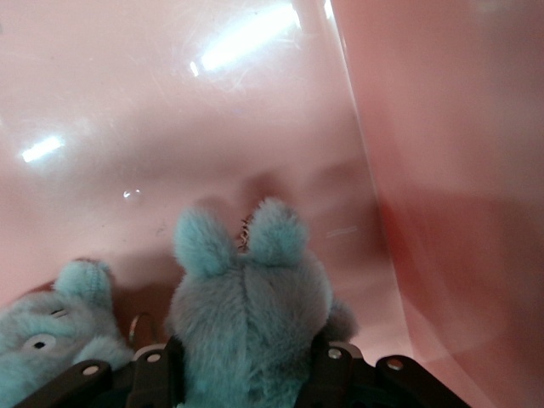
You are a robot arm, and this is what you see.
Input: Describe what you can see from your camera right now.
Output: I'm looking into a smooth, shiny pink container with bright light reflecting off its surface. Two fuzzy blue-green plush toys with rounded ears are at the bottom of the view, one of them showing a white eye. The black fingers of my gripper reach in from the bottom edge, on either side of one toy.
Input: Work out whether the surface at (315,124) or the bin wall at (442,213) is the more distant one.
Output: Seen from the camera, of the surface at (315,124) and the bin wall at (442,213) the further one is the surface at (315,124).
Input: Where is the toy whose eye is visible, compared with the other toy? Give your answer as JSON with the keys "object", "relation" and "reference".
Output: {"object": "plush toy with a visible eye", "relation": "to the left of", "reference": "plush toy between the gripper's fingers"}
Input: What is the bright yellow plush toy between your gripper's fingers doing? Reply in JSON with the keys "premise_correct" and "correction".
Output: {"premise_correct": false, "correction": "The plush toy between the gripper's fingers is blue-green, not bright yellow."}
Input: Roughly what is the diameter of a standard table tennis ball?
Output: A standard table tennis ball is 40 millimetres across.
